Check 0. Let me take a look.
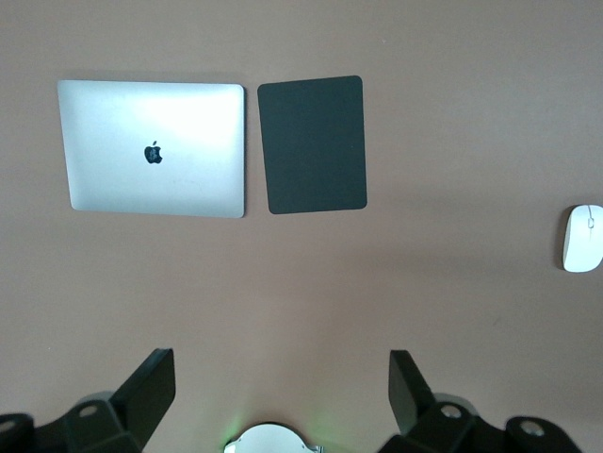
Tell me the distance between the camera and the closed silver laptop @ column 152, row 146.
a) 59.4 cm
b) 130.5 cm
a
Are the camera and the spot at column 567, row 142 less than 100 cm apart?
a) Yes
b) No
a
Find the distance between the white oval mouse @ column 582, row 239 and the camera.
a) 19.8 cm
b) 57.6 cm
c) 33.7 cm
b
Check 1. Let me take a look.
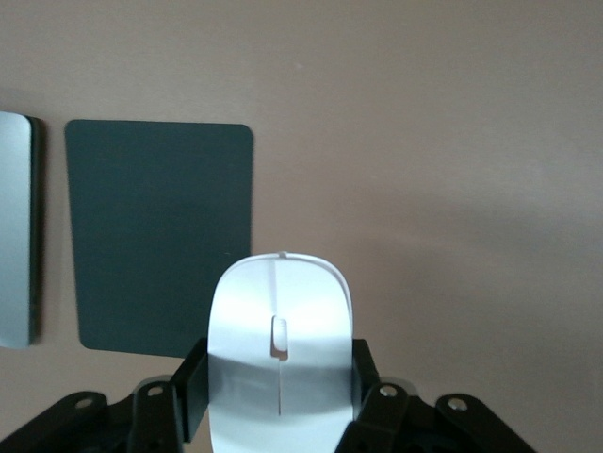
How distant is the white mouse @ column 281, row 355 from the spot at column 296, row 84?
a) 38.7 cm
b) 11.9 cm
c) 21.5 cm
c
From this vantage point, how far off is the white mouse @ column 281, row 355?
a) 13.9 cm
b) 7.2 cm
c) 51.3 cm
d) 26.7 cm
a
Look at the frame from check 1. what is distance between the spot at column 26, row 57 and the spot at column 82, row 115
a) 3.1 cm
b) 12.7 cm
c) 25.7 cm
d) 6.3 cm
d
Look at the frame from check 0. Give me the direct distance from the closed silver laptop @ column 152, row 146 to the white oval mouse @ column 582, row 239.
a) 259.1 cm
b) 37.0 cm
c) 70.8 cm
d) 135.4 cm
c
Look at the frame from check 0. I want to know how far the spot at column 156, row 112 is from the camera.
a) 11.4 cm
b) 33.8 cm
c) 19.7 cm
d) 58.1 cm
d
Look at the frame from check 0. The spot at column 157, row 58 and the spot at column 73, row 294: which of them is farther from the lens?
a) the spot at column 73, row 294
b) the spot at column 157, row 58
a
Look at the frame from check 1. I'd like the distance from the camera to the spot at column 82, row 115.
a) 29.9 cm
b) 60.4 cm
a
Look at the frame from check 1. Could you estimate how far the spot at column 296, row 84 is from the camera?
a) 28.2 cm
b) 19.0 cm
a
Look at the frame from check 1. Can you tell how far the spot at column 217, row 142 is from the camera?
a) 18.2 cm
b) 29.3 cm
b
